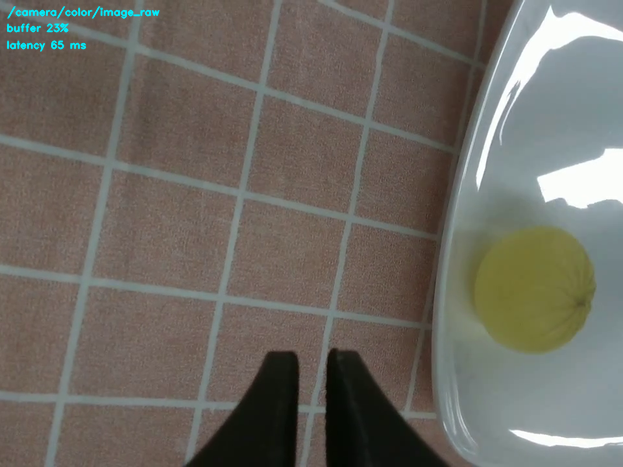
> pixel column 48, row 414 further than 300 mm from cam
no
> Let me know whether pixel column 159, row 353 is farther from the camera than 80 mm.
yes
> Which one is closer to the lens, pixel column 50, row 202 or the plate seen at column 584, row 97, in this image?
pixel column 50, row 202
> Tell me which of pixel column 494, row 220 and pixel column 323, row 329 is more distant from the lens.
pixel column 494, row 220
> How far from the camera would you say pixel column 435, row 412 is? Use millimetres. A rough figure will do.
around 252 mm
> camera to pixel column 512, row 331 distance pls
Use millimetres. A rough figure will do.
around 245 mm
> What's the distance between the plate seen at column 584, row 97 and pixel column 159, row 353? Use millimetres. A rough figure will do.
around 229 mm
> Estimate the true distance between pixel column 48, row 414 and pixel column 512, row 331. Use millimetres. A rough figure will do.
around 178 mm
